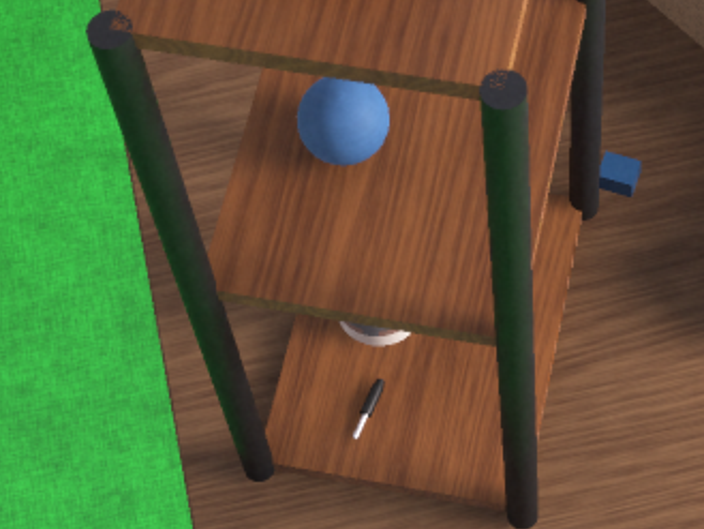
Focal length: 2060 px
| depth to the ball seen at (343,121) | 1.1m |
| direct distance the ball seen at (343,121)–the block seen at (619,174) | 0.4m |
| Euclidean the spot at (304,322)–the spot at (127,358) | 1.0m |
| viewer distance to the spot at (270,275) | 1.1m |
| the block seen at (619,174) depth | 1.4m |
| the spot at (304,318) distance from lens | 1.4m |
